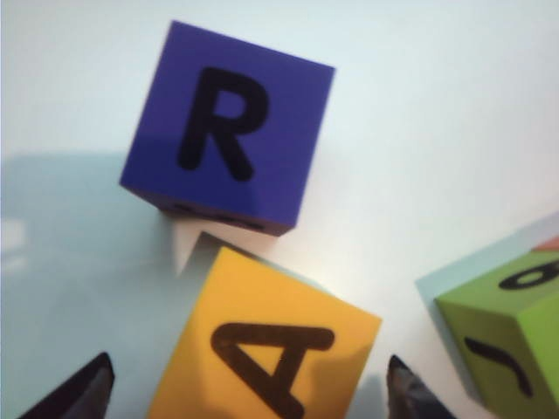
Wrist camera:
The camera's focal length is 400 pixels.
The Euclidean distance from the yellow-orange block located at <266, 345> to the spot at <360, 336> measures 0.025 m.
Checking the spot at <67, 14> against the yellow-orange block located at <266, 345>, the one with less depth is the yellow-orange block located at <266, 345>.
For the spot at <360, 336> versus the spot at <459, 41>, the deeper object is the spot at <459, 41>.
